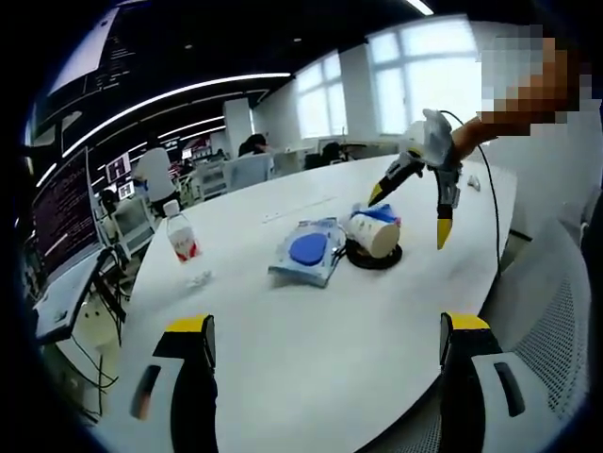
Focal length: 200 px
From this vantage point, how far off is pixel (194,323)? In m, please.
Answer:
It's about 0.082 meters away.
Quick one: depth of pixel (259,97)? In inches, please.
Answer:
Around 200.5 inches.
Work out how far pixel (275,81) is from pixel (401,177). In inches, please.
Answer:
228.8 inches or so.
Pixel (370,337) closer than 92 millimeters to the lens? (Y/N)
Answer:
N.
